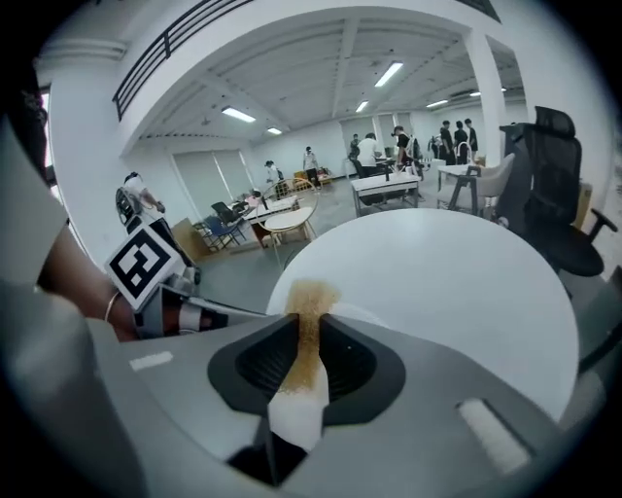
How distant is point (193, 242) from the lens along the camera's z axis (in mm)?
2546

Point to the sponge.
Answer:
[309, 314]

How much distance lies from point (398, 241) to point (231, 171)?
17.834ft

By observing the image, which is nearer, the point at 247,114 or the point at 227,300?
the point at 227,300

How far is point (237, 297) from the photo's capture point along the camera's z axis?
143.6cm

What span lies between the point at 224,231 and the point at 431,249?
10.512 feet

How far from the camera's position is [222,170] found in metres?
3.83

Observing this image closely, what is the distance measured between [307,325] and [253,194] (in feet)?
19.70

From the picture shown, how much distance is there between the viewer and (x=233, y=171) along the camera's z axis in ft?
14.32

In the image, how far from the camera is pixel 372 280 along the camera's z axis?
21.7 centimetres

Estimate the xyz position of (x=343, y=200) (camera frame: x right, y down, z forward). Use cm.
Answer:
(76.0, -98.0, 341.4)

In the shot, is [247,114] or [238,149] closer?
[247,114]

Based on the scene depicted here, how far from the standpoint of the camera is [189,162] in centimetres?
267.8

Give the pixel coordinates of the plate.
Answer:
(367, 318)

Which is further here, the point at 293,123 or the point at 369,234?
the point at 293,123

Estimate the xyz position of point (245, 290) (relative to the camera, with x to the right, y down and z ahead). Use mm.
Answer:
(-734, 539, 1497)

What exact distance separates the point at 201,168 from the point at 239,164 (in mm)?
1847

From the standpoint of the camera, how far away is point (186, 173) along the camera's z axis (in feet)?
8.56

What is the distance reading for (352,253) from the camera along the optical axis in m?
0.28

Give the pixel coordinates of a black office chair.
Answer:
[558,194]
